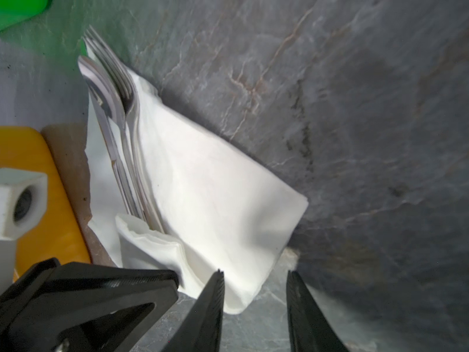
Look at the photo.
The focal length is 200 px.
Would you say the napkin @ <214, 198> is less than 11cm from the gripper's fingertips? Yes or no?
Answer:
Yes.
Would you say the utensils @ <116, 100> is less than 10cm from the gripper's fingertips? Yes or no?
Answer:
No.
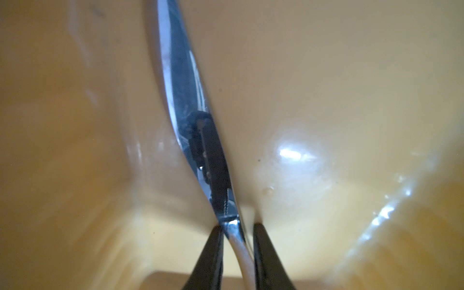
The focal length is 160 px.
Would you say the knife @ <180, 75> is less than 4cm from the gripper's fingertips? Yes or no?
Answer:
No.
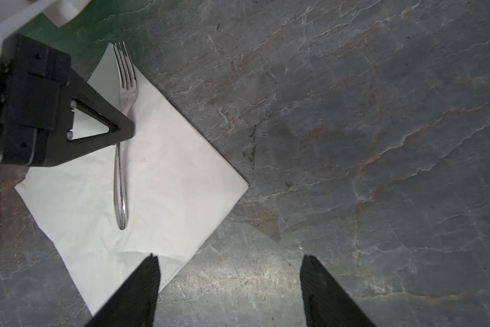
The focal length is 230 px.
Would you say the fork @ <120, 173> is less than 7cm from the gripper's fingertips? Yes or no?
Answer:
No.
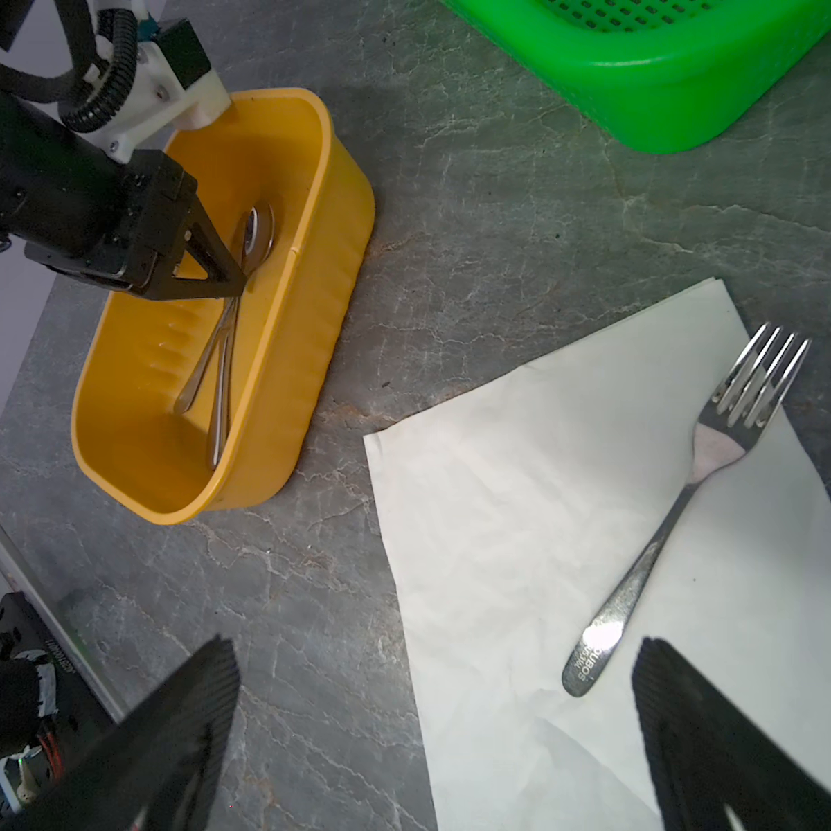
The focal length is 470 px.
Would you say the fork @ <690, 489> is less than 31cm from the gripper's fingertips? Yes or no?
Answer:
Yes.
